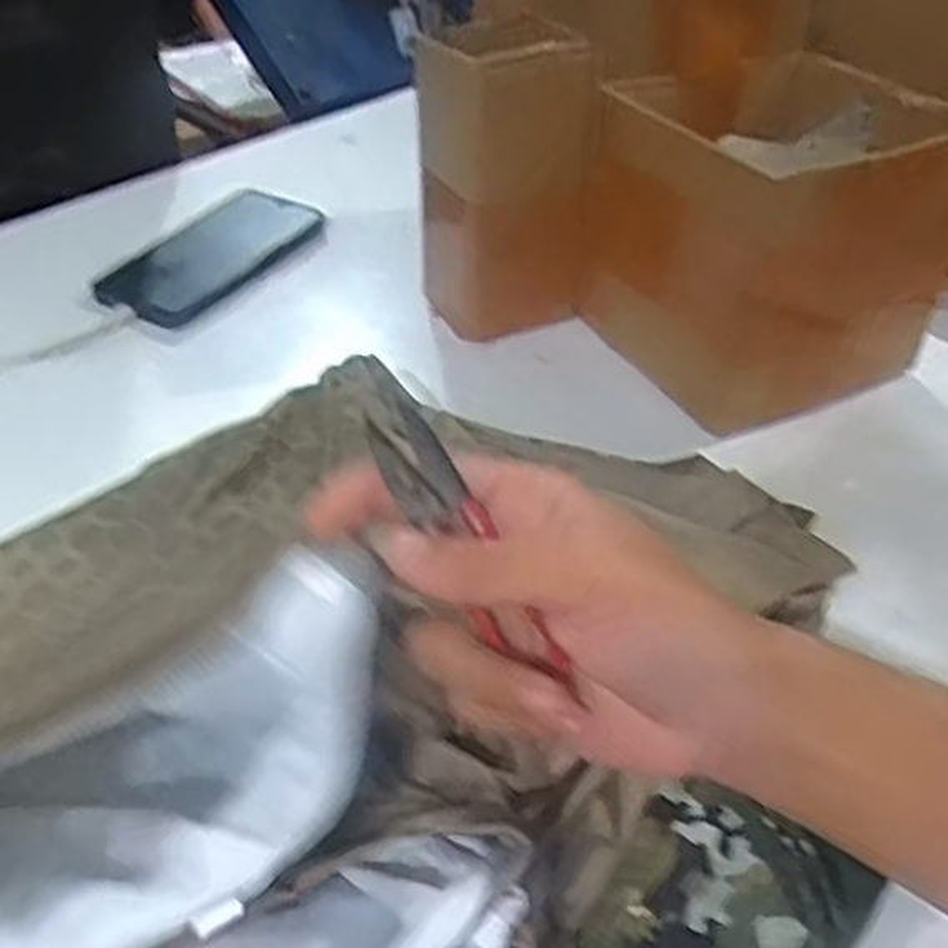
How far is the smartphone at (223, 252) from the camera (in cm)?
71.3
